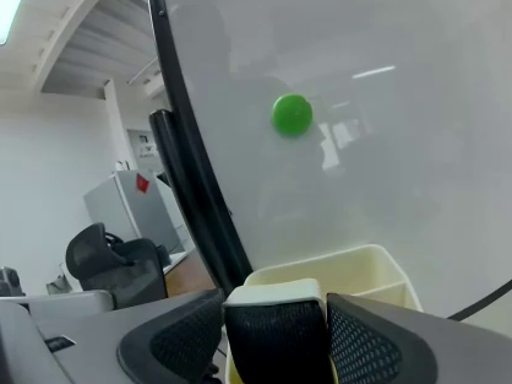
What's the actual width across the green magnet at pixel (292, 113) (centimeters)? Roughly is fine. 3
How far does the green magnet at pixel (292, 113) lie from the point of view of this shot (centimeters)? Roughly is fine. 14
